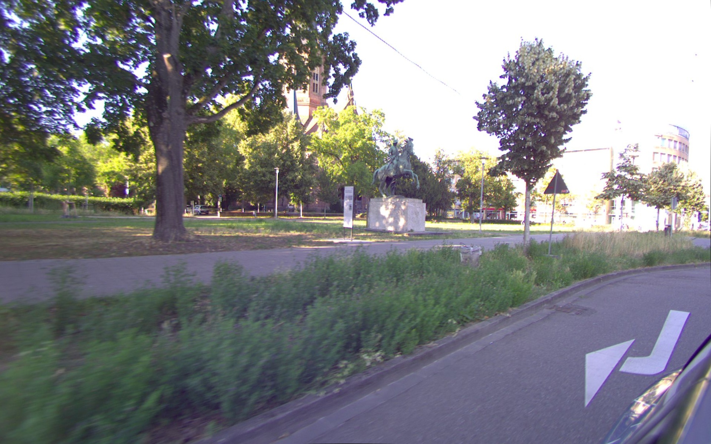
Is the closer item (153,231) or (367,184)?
(153,231)

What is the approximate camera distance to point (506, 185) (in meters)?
69.4

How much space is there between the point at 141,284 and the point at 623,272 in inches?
463

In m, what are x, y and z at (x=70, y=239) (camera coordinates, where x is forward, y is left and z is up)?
(10.56, 8.03, -0.61)

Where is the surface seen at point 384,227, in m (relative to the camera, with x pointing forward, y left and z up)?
(20.26, -1.88, -0.53)

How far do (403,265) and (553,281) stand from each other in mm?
3416

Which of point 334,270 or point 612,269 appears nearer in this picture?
point 334,270

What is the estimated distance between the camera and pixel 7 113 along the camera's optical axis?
13.2 m

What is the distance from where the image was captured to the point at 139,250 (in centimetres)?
882

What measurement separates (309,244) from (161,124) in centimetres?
540

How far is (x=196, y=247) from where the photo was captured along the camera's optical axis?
954 centimetres

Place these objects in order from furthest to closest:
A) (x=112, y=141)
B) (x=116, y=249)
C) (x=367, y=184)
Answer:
(x=367, y=184), (x=112, y=141), (x=116, y=249)

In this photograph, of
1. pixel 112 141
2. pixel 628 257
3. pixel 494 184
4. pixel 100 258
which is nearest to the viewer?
pixel 100 258

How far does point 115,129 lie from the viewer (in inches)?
625

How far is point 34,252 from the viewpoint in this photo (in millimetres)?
8099

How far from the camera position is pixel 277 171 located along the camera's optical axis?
116ft

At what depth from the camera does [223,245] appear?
399 inches

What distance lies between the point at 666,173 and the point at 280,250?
35.2 metres

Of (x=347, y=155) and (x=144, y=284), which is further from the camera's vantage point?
(x=347, y=155)

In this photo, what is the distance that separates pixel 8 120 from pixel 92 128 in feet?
12.5

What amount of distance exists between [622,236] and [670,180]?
73.3 feet

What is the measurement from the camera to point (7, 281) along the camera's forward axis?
18.1 ft

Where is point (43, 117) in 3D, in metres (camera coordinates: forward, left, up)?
(13.77, 11.50, 3.63)
